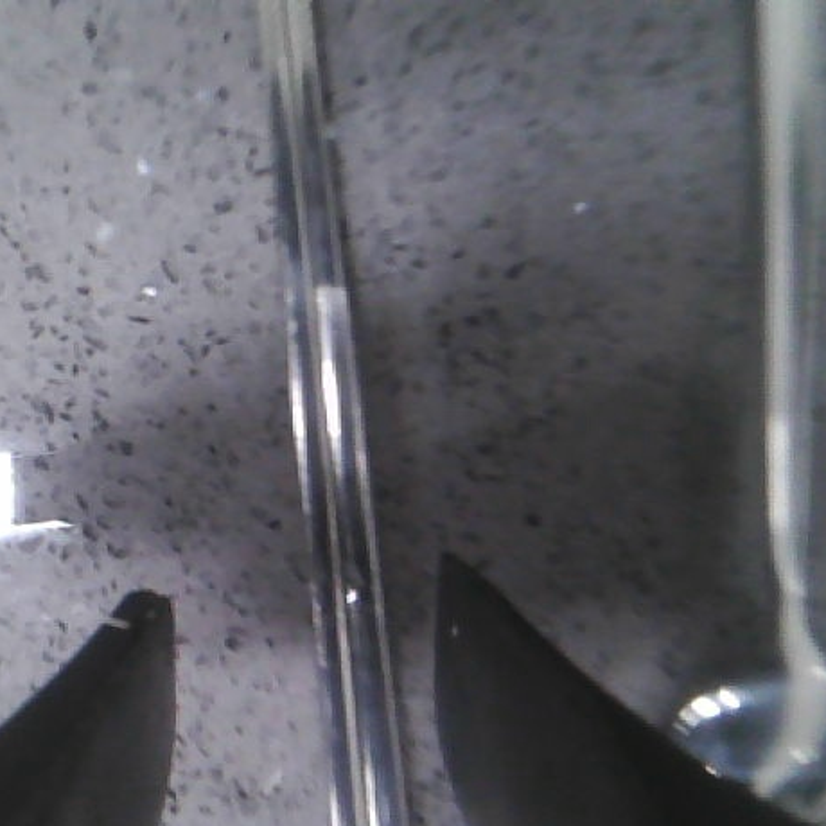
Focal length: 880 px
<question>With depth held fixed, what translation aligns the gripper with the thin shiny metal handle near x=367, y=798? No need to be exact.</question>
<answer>1 cm to the right, 5 cm down</answer>
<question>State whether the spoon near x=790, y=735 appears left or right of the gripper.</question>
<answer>right</answer>
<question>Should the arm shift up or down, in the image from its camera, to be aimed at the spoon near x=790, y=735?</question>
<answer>down</answer>
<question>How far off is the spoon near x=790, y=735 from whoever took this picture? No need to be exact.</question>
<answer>16 cm</answer>
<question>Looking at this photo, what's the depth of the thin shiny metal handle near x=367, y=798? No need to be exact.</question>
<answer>16 cm</answer>
